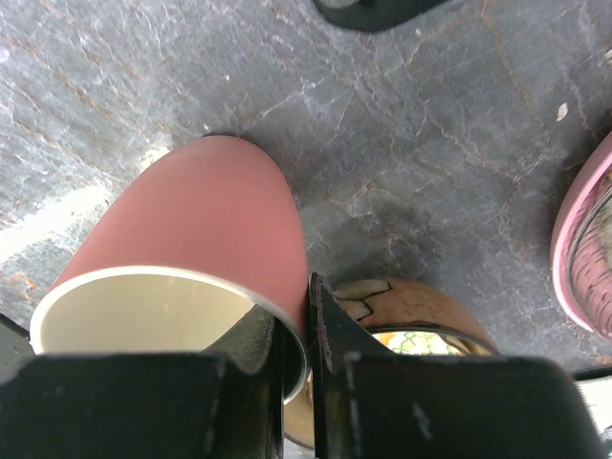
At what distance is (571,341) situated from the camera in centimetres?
27.8

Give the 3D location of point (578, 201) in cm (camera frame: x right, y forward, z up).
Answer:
(12.5, 16.9, 1.3)

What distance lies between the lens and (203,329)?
0.540 ft

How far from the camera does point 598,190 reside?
6.93 inches

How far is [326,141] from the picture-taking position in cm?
18.1

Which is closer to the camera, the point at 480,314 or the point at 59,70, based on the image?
the point at 59,70

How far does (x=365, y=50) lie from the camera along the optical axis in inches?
6.18

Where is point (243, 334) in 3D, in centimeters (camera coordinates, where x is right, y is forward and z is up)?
(-1.4, 8.6, -2.4)

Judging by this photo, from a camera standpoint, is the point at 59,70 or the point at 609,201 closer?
the point at 59,70

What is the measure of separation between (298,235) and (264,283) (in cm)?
4.3

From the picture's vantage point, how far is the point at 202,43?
6.08 inches

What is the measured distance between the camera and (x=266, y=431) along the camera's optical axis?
0.06 meters

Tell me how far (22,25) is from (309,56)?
0.12 metres

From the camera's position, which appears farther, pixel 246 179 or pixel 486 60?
pixel 486 60

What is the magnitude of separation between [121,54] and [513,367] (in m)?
0.18

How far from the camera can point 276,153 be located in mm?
184

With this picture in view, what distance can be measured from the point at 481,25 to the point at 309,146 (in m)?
0.09

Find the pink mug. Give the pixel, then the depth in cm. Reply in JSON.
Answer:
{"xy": [191, 249], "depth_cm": 9.6}
